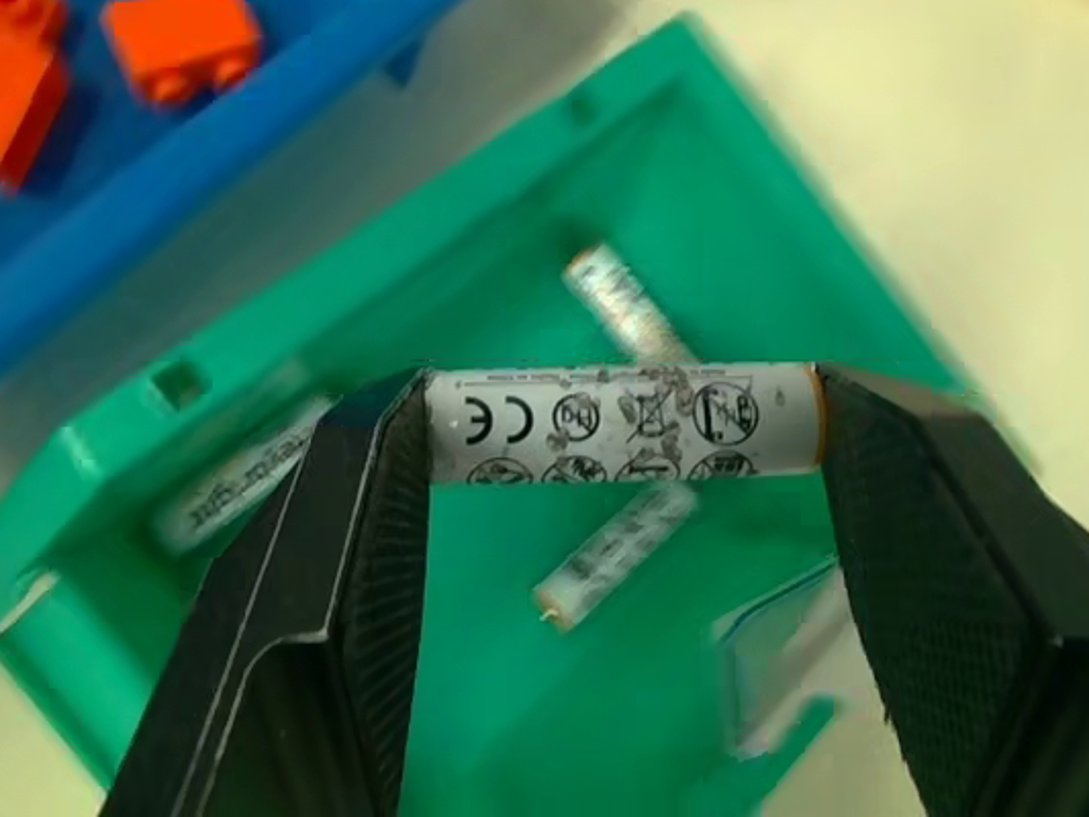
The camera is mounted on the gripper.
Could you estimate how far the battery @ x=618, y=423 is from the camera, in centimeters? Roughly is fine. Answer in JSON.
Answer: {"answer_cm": 10}
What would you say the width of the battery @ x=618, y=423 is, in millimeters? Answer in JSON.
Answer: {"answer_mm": 14}
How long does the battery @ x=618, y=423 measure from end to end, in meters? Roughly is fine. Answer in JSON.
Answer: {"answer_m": 0.05}
